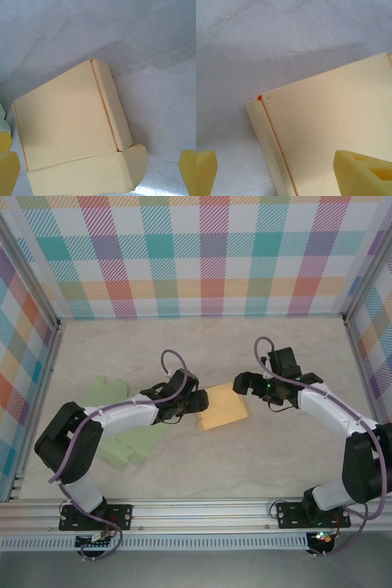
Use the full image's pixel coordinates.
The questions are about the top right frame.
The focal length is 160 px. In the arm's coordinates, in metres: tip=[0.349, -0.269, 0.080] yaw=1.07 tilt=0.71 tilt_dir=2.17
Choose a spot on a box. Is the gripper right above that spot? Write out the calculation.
Box: pixel (336, 130)
Going straight down, the gripper lands at: (251, 146)
Offset right in the picture ~ 0.059 m
Offset up in the picture ~ 0.014 m
Picture right, in the arm's axes = (cos(yaw), sin(yaw)) = (cos(1.07), sin(1.07)) = (0.480, 0.877)
Picture up, in the arm's axes = (-sin(yaw), cos(yaw)) = (-0.877, 0.480)
Move = offset right * picture right + offset up * picture up = 0.059 * (0.480, 0.877) + 0.014 * (-0.877, 0.480) = (0.016, 0.058) m
New position = tip + move = (0.349, -0.269) + (0.016, 0.058) = (0.365, -0.211) m
Distance to move = sqrt(0.016**2 + 0.058**2) = 0.060 m
Lined up (within 0.02 m)? 0.060 >= 0.02, so no
